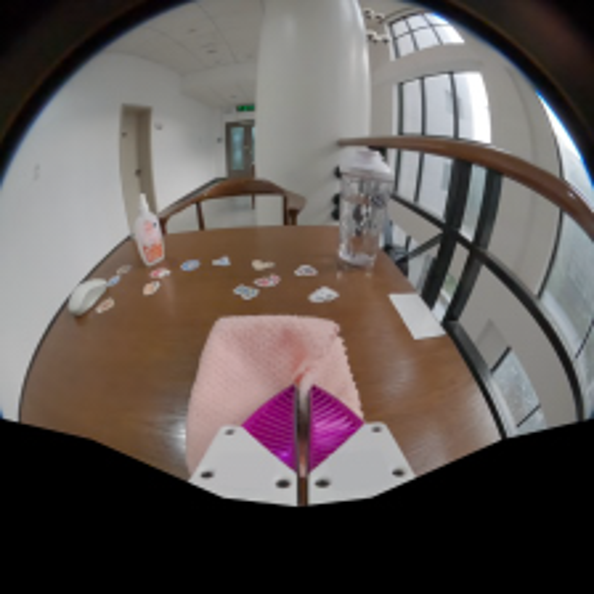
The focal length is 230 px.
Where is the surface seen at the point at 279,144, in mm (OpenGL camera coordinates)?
(-117, 999, -1289)

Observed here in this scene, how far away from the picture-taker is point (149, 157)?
2622mm

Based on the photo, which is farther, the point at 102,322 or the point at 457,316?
the point at 457,316

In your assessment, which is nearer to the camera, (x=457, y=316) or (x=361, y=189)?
(x=361, y=189)

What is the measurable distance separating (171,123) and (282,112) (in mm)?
3681

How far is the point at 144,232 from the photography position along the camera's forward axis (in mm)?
374

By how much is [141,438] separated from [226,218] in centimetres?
359.5

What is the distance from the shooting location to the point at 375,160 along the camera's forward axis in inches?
11.86

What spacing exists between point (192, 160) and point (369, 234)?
5.720 metres

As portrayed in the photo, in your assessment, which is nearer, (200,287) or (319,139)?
(200,287)

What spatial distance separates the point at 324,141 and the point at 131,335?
4.769 feet

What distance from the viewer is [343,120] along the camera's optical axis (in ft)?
3.759

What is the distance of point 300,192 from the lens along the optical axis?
4.665 ft

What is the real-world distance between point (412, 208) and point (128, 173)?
3.767m

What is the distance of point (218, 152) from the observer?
19.622 feet

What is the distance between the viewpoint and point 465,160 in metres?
0.316

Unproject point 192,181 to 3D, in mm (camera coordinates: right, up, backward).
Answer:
(-2485, 2709, -4590)

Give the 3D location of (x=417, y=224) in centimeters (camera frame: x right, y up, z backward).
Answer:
(217.1, 130.6, -365.3)

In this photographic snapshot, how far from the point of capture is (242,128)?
5.658 meters

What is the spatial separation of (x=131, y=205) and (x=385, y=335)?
3.846 m

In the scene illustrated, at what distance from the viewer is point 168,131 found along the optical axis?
2996 millimetres

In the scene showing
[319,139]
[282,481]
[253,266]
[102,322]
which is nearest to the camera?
[282,481]

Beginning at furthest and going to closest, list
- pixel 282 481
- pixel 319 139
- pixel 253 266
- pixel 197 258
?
pixel 319 139 → pixel 197 258 → pixel 253 266 → pixel 282 481
